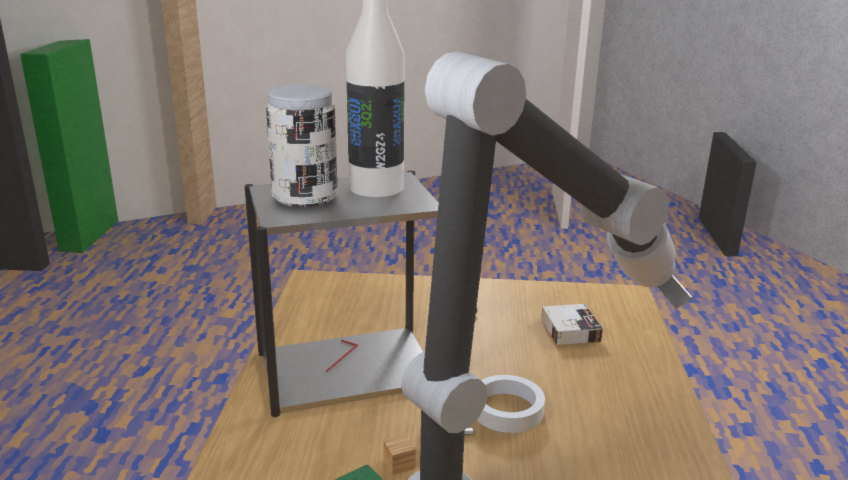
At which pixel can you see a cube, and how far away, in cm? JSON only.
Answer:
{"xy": [399, 454], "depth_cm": 92.8}

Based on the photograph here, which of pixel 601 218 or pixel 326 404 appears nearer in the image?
pixel 601 218

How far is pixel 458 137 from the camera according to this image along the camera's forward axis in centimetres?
69.2

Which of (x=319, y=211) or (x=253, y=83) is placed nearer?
(x=319, y=211)

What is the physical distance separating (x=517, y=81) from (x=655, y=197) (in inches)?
8.39

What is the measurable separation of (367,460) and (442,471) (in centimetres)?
16.3

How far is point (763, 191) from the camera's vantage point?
3.444 meters

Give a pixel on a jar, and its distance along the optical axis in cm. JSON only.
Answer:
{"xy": [302, 145], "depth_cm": 95.6}

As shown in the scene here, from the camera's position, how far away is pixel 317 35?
11.725 ft

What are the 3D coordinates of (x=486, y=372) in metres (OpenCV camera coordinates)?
(0.093, 0.198, 1.143)

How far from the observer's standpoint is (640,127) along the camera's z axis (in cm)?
410.9

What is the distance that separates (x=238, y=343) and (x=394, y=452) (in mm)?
1740

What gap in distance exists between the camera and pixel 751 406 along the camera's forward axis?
7.516 ft

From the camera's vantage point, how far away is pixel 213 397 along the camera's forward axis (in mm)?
2287

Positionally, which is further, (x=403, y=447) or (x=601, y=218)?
(x=403, y=447)

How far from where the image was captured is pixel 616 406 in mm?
1071

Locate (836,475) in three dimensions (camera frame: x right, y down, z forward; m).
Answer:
(1.088, 0.621, 2.019)

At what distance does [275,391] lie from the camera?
1.020 metres

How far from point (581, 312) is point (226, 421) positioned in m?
0.588
